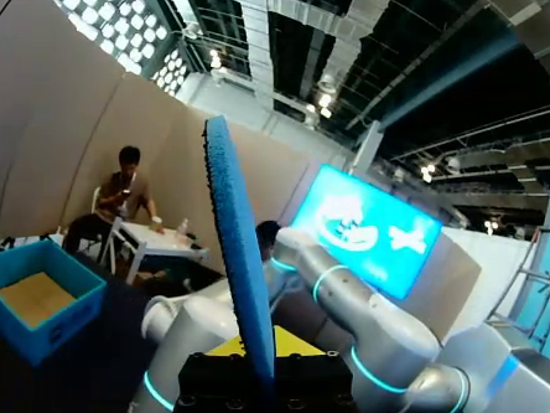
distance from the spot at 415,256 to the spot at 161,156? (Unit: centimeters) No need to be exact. Looks like 253 cm.
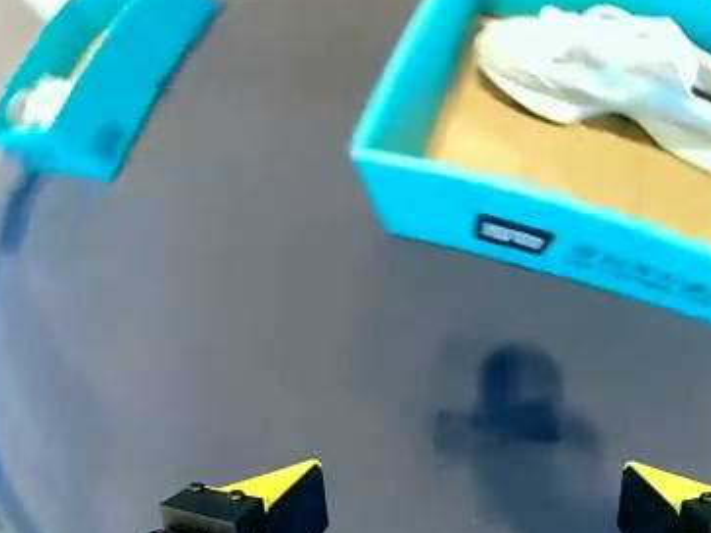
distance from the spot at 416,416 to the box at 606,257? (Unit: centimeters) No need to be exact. Looks like 20 cm.
